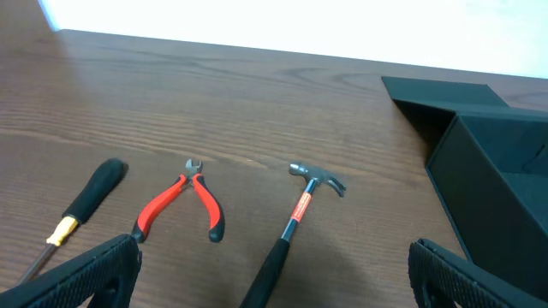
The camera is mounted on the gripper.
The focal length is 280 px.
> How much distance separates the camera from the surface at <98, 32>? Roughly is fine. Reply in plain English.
Estimated at 599mm.
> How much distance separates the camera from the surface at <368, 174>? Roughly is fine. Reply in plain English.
Estimated at 332mm.
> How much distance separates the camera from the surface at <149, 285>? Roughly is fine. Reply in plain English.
Estimated at 222mm.
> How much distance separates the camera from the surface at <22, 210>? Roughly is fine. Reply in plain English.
Estimated at 265mm.
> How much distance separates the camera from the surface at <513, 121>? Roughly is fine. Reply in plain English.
Estimated at 292mm.
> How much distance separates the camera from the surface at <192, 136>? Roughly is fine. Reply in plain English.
Estimated at 363mm.
